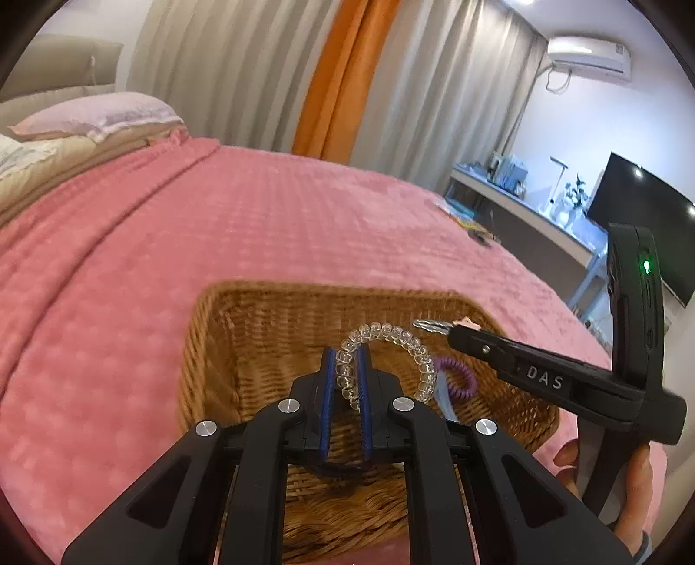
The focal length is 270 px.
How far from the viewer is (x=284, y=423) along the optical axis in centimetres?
7.1

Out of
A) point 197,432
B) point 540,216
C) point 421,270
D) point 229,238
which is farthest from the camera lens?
point 540,216

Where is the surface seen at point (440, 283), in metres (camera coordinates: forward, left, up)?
(0.439, -0.159, 0.008)

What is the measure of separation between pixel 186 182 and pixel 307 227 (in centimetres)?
34.5

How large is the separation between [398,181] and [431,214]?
0.470 meters

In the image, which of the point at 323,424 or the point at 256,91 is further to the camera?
the point at 256,91

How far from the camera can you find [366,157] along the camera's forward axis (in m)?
1.786

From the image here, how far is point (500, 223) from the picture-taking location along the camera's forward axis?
187.8 centimetres

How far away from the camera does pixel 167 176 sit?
49.8cm

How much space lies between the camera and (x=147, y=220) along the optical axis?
1.114 ft

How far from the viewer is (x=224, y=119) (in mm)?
1373

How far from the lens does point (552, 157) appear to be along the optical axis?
1352 mm

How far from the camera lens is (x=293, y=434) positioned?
0.230ft

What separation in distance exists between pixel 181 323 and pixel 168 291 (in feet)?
0.175

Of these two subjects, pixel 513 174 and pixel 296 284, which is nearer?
pixel 296 284

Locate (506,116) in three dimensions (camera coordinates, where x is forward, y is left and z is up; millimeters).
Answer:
(1718, -1424, 1533)

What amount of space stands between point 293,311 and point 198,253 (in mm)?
189

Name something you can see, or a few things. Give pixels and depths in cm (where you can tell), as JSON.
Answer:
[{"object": "wicker basket", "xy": [243, 330], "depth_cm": 20.6}, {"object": "clear beaded bracelet", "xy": [390, 334]}, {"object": "pink bedspread", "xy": [217, 226], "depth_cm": 38.5}, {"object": "monitor", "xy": [638, 217]}, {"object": "clip", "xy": [429, 325]}, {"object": "purple coil hair tie", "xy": [456, 378]}]
